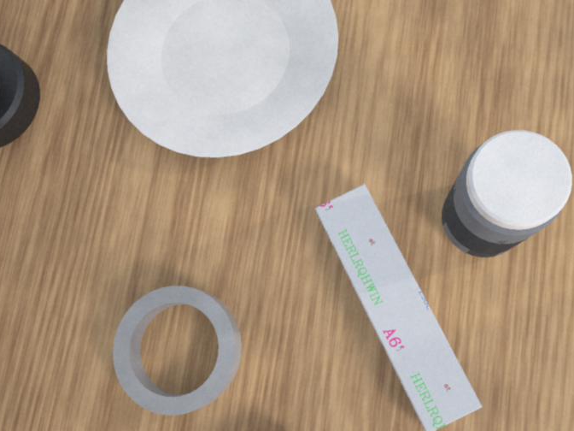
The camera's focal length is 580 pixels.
estimated depth of the box located at [397, 309]: 45.5cm
depth to the plate located at [220, 69]: 55.4cm
farther one between the spot at pixel [540, 136] and the spot at pixel [331, 6]: the spot at pixel [331, 6]
depth reading for the spot at pixel [324, 59]: 52.7cm
